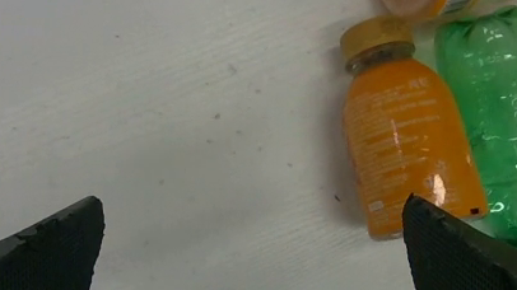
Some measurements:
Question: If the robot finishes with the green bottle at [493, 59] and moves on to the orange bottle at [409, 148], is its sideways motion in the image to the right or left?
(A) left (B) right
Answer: (A)

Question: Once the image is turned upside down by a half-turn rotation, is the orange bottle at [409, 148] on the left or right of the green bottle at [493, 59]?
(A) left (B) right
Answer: (B)

